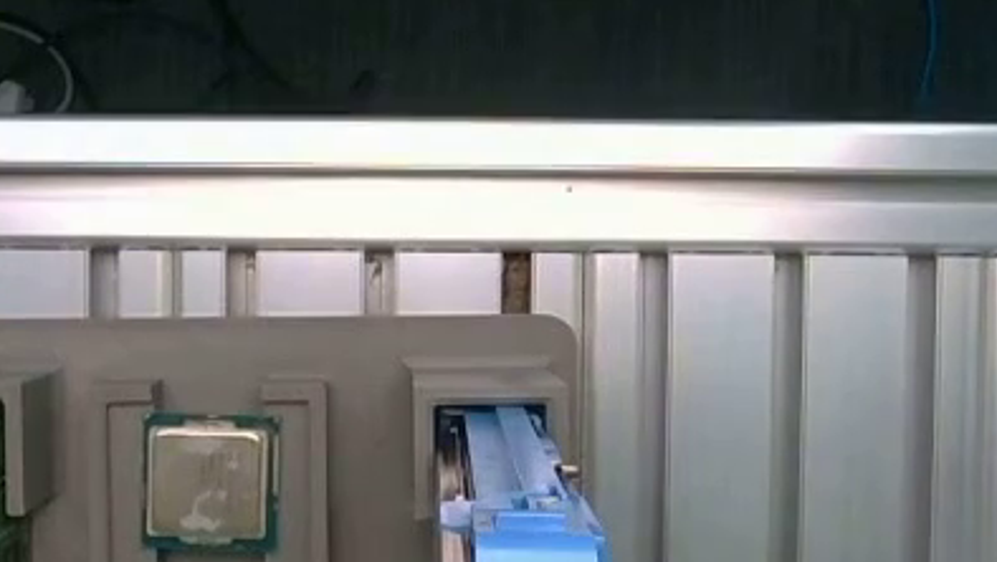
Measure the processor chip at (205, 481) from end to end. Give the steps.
Actual size ≈ 3.5 cm
Opposite edges: (144, 480), (274, 483)
Size in pixels = √((274 - 144)² + (483 - 480)²) = 130 px
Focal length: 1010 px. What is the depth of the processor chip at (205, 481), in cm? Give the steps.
Distance = focal length × actual size / size in pixels = 1010 × 3.5 / 130 = 27.2 cm
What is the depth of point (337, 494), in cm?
28.2
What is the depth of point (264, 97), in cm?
109.1
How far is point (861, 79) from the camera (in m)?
1.10
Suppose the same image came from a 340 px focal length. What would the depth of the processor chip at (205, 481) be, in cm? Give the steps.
Distance = focal length × actual size / size in pixels = 340 × 3.5 / 130 = 9.2 cm
